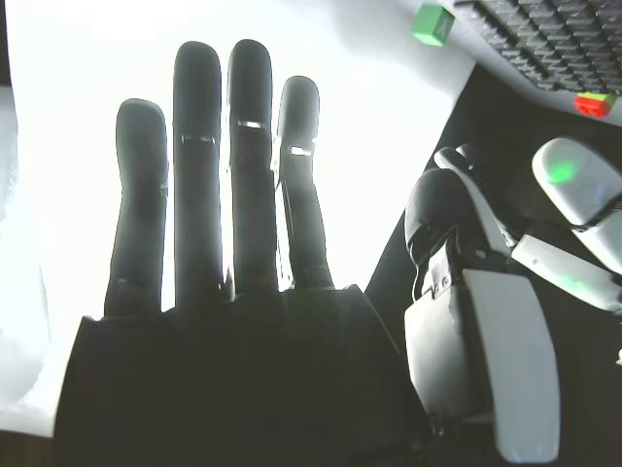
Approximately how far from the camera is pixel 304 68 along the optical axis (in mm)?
322

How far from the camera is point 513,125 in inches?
20.65

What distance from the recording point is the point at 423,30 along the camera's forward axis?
0.987ft
